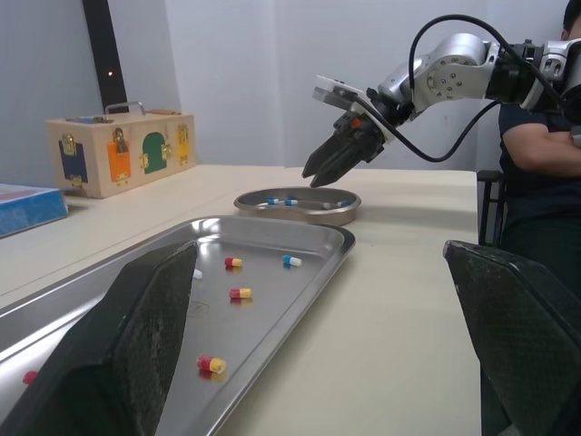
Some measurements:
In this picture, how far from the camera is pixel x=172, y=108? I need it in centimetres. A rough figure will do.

93 centimetres

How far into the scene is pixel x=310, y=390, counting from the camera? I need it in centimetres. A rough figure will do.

21 centimetres

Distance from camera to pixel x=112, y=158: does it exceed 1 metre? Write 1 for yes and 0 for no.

0

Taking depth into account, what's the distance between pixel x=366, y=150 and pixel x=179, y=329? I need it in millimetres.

375 millimetres

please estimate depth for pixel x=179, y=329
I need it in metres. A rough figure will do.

0.09 metres

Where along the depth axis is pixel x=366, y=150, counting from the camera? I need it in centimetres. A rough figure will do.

43 centimetres

